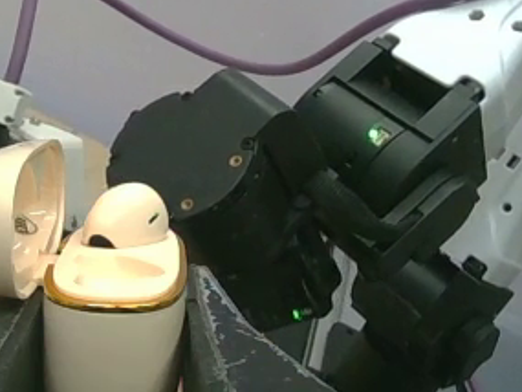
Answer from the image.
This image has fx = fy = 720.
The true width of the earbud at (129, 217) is 15 millimetres.
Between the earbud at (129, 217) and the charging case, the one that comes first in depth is the charging case.
